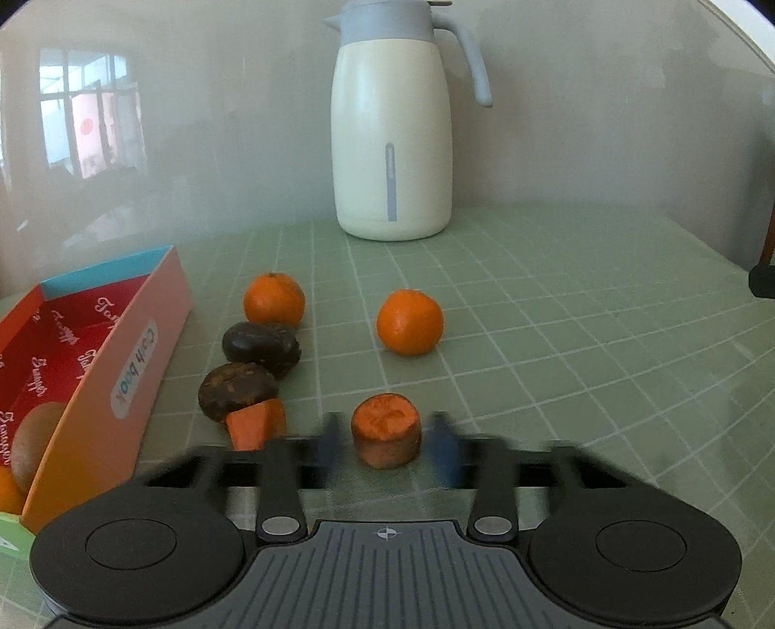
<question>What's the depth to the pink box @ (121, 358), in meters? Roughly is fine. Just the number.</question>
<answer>0.15</answer>
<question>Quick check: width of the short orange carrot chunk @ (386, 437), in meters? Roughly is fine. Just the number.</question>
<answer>0.03</answer>
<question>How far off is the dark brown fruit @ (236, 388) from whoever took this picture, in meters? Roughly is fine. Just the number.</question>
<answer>0.16</answer>
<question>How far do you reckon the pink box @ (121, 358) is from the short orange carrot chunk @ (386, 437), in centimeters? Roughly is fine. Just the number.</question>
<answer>14</answer>
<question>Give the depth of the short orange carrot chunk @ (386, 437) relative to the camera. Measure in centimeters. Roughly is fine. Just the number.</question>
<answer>14</answer>
